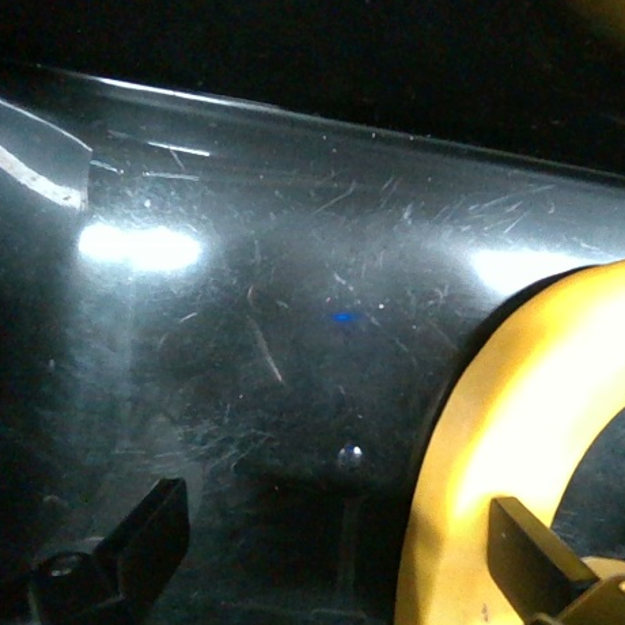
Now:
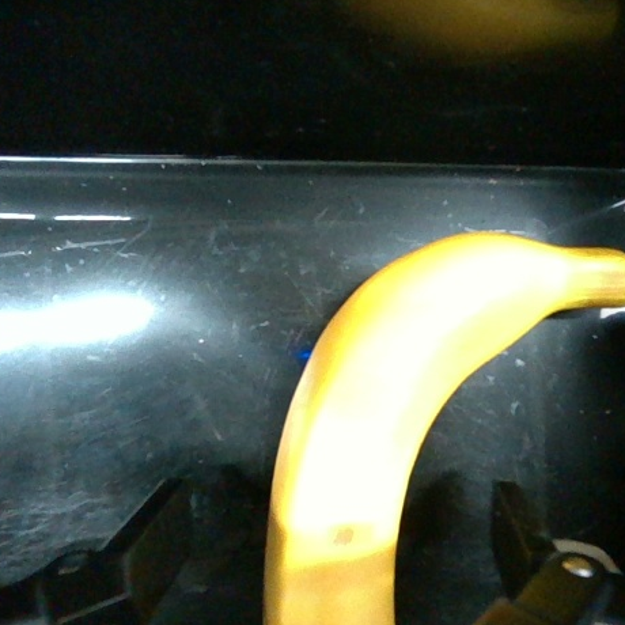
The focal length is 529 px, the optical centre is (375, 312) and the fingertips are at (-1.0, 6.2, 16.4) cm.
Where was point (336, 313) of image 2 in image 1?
[521, 306]
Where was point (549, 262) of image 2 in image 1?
out of view
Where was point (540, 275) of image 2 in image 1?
out of view
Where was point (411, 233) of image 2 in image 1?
[594, 240]
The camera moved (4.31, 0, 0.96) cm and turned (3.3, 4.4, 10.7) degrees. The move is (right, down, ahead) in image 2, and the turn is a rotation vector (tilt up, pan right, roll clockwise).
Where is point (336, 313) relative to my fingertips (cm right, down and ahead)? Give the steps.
In image 1: (521, 306)
Lens distortion: small
Without the rotation = (521, 306) rotated by (-3.3, -4.4, -10.7) degrees = (478, 313)
Parallax in x = 478 - 336 = 142 px
Pixels from centre = 478 - 375 = 103 px
Depth = (focal length * move right - pixels from centre * move ahead) / parallax = (529 * 4.31 - 103 * 0.96) / 142 = (2279.99 - 98.88) / 142 = 2181.11 / 142 = 15.4 cm
Right of the camera = (x - centre x) * depth / focal length = (336 - 375) * 15.4 / 529 = -1.1 cm
Down from the camera = (y - centre y) * depth / focal length = (313 - 312) * 15.4 / 529 = 0.0 cm
From the fingertips = (right, down, depth) - fingertips = (-1.1, 0.0, 15.4) - (-1.0, 6.2, 16.4) = (-0.1, -6.2, -1.0) cm
Between the fingers? no
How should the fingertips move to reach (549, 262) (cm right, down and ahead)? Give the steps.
In image 1: out of view, so can't triangulate
Estimated depth ≈ 14.7 cm
Right of the camera = (x - centre x) * depth / focal length = (549 - 375) * 14.7 / 529 = 4.8 cm
Down from the camera = (y - centre y) * depth / focal length = (262 - 312) * 14.7 / 529 = -1.4 cm
From the fingertips = (right, down, depth) - fingertips = (4.8, -1.4, 14.7) - (-1.0, 6.2, 16.4) = (5.8, -7.6, -1.7) cm
Between the fingers? no
